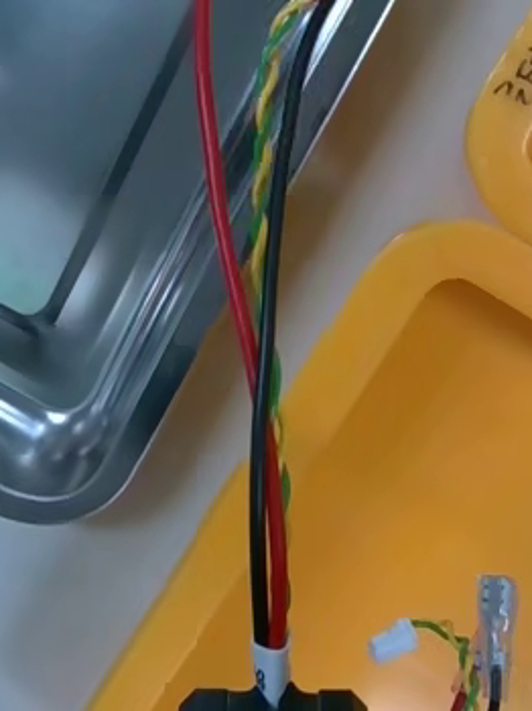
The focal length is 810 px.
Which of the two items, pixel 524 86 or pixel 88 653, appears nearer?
pixel 524 86

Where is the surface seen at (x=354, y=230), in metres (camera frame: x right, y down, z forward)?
(0.029, -0.042, 0.265)

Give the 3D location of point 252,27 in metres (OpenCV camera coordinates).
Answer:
(-0.004, -0.105, 0.251)

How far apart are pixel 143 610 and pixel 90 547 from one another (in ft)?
0.11

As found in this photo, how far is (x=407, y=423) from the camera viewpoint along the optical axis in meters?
0.28

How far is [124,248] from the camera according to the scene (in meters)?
0.28

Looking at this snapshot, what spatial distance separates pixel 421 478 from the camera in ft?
0.93

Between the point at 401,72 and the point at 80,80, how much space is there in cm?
10.5

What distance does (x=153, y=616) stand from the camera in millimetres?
238

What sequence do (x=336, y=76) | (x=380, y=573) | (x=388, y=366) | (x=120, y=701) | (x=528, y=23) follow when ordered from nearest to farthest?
(x=528, y=23)
(x=336, y=76)
(x=120, y=701)
(x=388, y=366)
(x=380, y=573)

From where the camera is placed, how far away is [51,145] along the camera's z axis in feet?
0.88

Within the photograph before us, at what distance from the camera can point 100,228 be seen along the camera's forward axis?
0.28 m

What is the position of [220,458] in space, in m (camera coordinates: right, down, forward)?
(-0.016, 0.037, 0.292)

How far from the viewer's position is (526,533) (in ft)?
0.93

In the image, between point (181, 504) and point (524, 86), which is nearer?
point (524, 86)

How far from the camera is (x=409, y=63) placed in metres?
0.25

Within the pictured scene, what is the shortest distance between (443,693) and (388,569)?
0.06m

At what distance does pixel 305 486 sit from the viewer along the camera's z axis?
0.952ft

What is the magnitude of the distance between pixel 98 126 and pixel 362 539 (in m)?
0.17

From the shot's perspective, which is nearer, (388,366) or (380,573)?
(388,366)

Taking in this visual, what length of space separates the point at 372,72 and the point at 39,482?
17.6 centimetres

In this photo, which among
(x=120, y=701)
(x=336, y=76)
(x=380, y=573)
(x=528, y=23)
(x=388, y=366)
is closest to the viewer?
(x=528, y=23)

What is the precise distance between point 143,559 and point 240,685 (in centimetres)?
6.3
